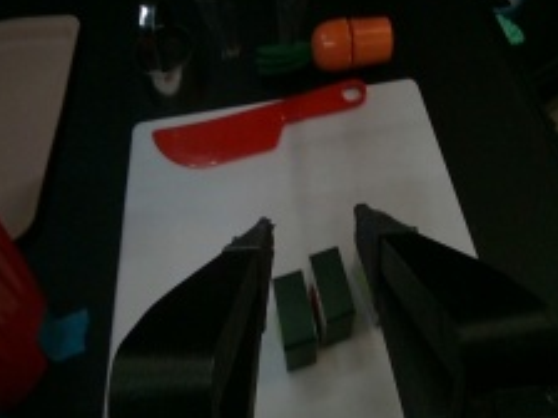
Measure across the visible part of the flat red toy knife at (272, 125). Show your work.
Real size ≈ 17.3 cm
Opposite edges: (164, 153), (362, 102)
Apparent size = sqrt((362 - 164)^2 + (153 - 102)^2) = 204 px
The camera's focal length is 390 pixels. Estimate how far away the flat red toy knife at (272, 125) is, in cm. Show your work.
Distance = focal length * real size / apparent size = 390 * 17.3 / 204 = 33.1 cm
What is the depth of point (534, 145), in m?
0.322
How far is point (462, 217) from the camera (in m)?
0.290
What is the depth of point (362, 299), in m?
0.262
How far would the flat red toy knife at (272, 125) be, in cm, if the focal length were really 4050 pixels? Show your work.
Distance = focal length * real size / apparent size = 4050 * 17.3 / 204 = 343.5 cm
